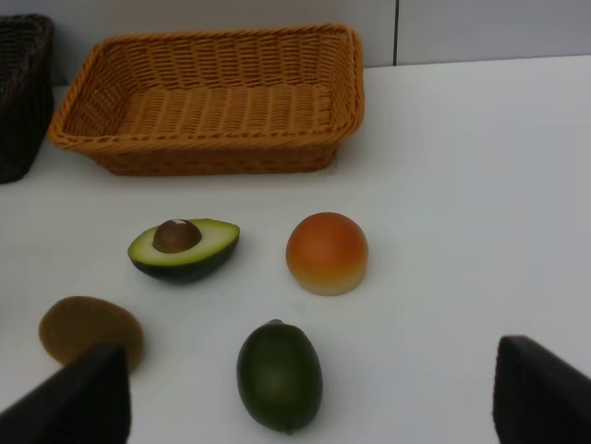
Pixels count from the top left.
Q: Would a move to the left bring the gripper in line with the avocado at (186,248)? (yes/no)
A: yes
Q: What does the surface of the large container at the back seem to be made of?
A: Woven wicker or a similar material.
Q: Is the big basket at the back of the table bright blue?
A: No, it's brown.
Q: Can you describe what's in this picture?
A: A white table holds a halved avocado, a whole dark green fruit, a round orange-brown item and a brown oval item, with a basket behind them and part of a dark container at the left edge.
